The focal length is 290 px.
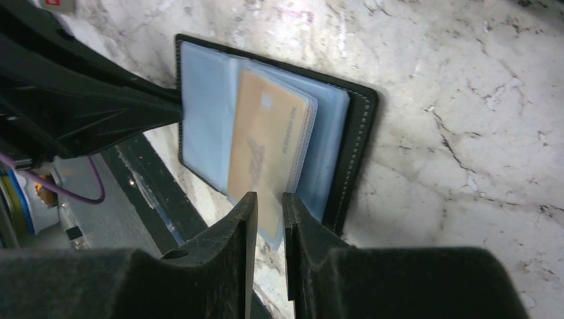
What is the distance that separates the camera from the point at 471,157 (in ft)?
0.353

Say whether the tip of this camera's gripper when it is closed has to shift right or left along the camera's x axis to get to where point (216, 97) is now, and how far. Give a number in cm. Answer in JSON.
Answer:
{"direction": "left", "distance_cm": 3.7}

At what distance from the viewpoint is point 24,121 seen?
0.163 meters

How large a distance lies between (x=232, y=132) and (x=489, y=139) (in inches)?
5.28

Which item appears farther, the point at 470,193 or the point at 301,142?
the point at 301,142

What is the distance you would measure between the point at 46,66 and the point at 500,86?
0.698 ft

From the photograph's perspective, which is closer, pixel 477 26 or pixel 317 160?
pixel 477 26

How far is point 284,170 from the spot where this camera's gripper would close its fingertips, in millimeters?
16

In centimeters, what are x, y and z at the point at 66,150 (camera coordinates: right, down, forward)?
(-14.6, -0.7, 19.1)

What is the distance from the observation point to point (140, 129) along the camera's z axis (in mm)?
211

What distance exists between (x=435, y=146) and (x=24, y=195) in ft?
7.673

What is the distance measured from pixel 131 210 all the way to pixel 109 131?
0.215 metres

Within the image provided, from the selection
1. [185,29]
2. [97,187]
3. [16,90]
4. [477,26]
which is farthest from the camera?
[97,187]

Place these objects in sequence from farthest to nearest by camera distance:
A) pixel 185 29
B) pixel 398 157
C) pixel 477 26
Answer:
pixel 185 29, pixel 398 157, pixel 477 26

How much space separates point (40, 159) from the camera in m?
0.185

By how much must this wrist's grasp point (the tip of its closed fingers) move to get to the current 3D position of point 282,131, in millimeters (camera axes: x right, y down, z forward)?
(6, -34, 0)

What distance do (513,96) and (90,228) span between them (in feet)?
2.383

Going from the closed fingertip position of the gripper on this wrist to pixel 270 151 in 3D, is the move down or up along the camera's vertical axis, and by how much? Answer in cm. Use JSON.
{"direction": "up", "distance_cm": 2.4}

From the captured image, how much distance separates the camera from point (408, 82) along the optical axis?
115 millimetres

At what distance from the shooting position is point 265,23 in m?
0.155

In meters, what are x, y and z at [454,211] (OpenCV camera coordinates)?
(0.069, 0.020, 0.117)

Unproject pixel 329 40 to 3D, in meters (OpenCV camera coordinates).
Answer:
(0.021, -0.056, 0.133)

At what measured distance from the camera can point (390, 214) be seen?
5.36 inches

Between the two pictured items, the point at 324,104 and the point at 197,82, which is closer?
the point at 324,104

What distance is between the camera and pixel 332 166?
0.461ft

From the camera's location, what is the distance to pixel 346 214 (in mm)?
153

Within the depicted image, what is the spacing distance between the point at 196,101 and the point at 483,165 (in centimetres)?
17.2
